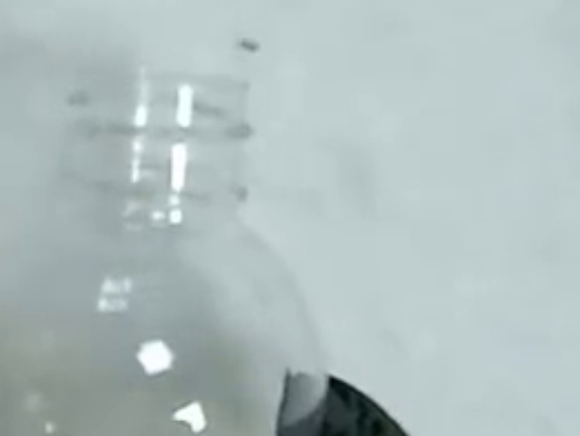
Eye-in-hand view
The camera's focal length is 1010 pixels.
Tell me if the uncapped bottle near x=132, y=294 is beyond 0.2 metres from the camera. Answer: Nope
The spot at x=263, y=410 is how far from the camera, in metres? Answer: Approx. 0.132 metres
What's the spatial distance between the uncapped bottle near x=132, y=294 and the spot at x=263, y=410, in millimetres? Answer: Approx. 23 millimetres
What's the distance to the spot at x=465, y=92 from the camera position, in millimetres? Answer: Approx. 135 millimetres
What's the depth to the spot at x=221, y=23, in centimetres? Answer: Approx. 12.8 centimetres
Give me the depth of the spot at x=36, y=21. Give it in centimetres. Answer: Approx. 12.4 centimetres
